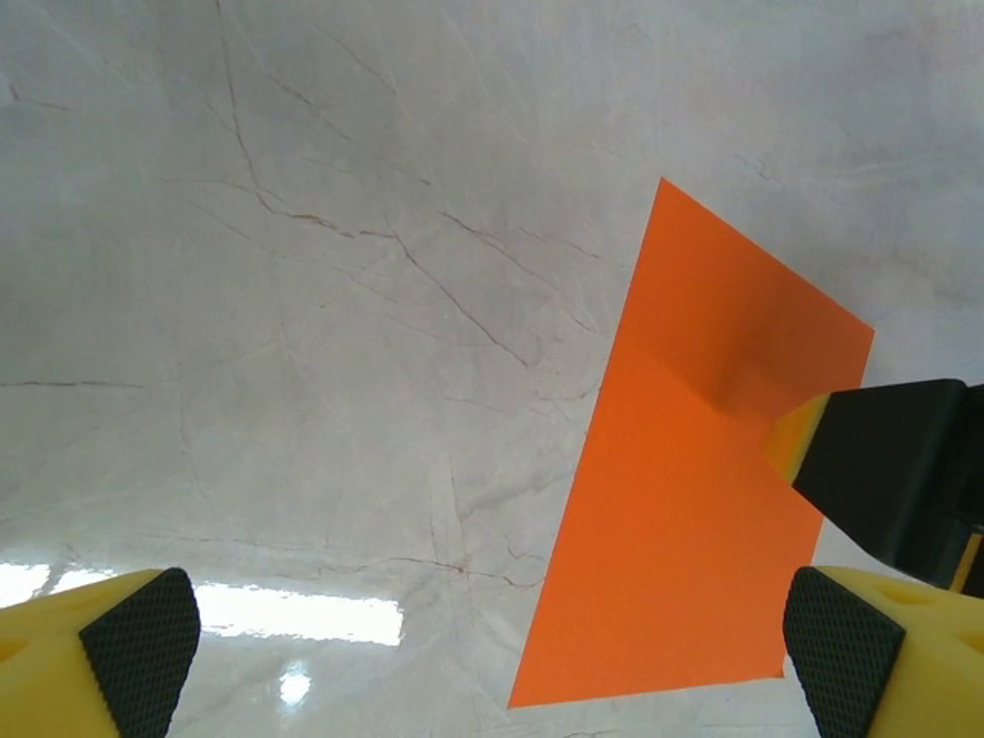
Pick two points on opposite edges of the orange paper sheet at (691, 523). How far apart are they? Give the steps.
True span ~ 19.5 cm
Endpoints: (643, 691), (769, 257)
Span in the image = sqrt((769 - 643)**2 + (691 - 257)**2) = 452 px
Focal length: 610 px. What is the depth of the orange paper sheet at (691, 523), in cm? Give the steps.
Distance = focal length * true span / span in the image = 610 * 19.5 / 452 = 26.3 cm
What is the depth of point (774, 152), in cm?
25.3
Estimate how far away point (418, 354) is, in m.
0.170
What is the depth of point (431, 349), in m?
0.172
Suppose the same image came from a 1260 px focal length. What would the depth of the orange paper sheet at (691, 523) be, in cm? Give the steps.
Distance = focal length * true span / span in the image = 1260 * 19.5 / 452 = 54.4 cm
